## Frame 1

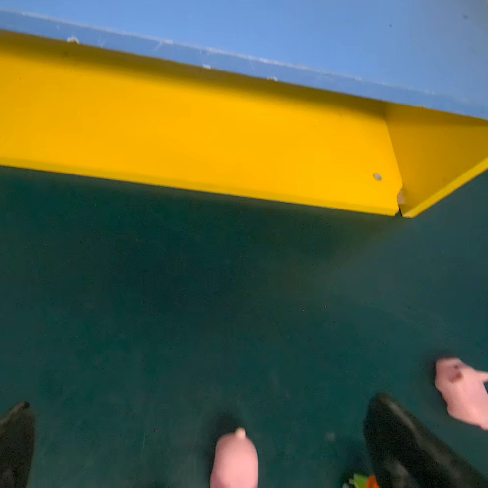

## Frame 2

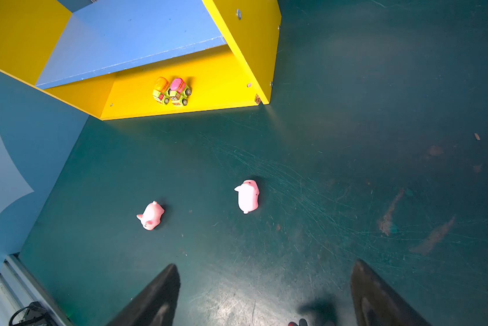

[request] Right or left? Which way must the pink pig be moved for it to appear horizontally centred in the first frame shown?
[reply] left
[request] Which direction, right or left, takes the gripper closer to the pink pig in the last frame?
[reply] left
